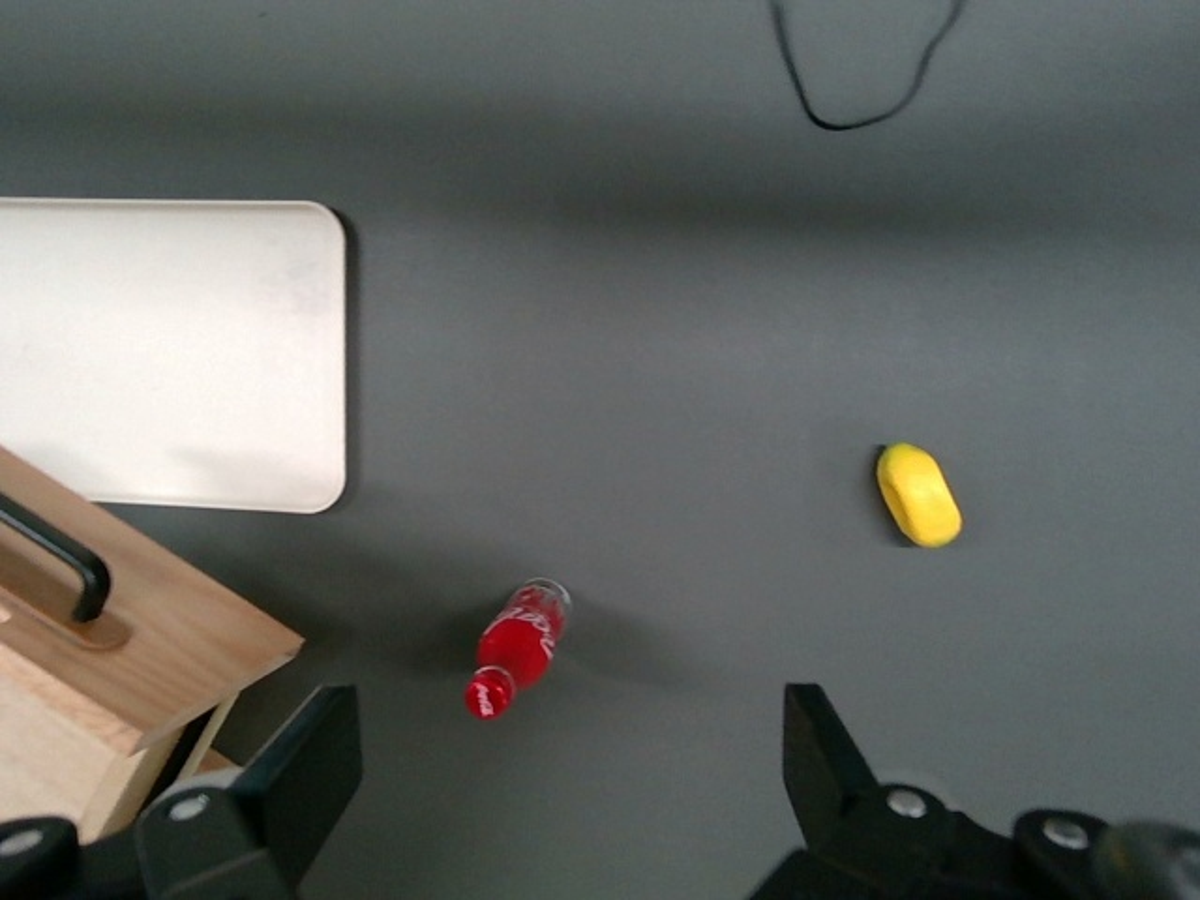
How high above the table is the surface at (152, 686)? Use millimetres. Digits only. 290
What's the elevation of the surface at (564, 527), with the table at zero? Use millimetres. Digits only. 0
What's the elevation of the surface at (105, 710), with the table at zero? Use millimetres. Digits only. 321
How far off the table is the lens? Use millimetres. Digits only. 616
